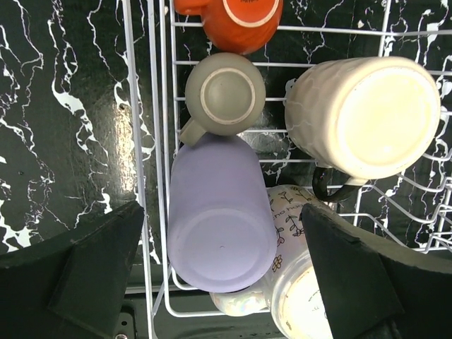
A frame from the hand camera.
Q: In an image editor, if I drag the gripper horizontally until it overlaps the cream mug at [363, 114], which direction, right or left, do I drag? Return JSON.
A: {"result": "right"}
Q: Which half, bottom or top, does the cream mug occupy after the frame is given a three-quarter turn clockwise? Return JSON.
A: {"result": "top"}
